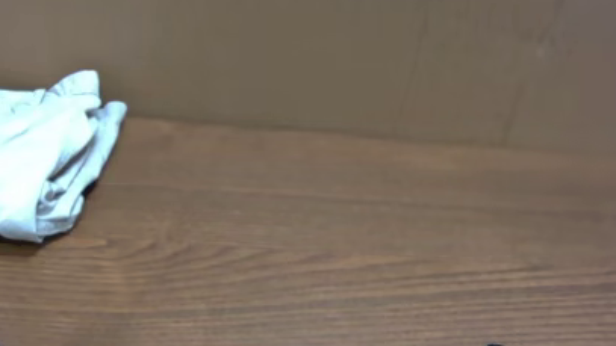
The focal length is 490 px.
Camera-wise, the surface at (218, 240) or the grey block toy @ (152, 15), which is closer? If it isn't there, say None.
None
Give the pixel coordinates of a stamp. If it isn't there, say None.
None
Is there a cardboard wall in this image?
Yes
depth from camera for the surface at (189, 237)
0.396 m
